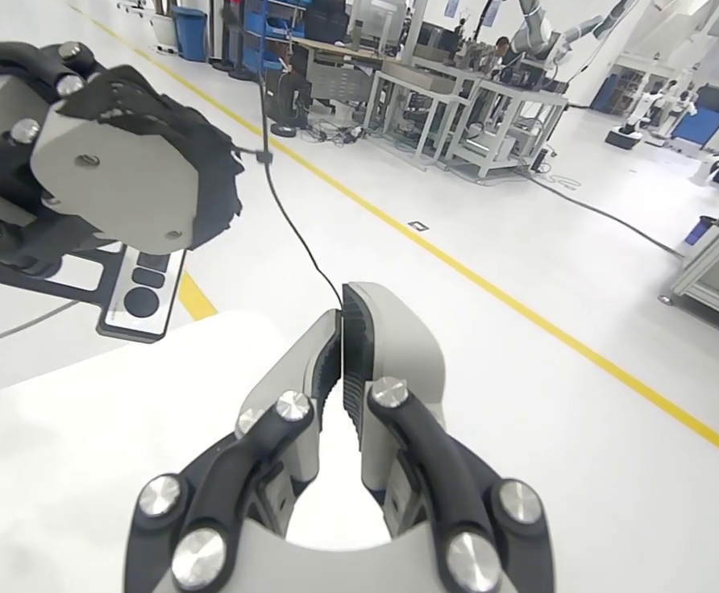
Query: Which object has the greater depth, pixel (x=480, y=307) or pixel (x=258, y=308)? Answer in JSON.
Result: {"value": "pixel (x=480, y=307)"}
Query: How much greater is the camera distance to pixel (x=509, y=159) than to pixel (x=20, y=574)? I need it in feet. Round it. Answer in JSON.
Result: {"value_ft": 12}
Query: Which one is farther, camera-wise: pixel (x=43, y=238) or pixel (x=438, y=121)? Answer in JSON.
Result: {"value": "pixel (x=438, y=121)"}
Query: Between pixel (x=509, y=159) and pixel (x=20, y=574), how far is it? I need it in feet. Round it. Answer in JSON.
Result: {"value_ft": 15}
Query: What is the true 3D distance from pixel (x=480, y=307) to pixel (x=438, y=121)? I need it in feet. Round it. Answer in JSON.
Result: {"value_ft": 8}
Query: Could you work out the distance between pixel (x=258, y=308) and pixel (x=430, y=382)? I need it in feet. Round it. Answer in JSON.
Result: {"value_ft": 5}
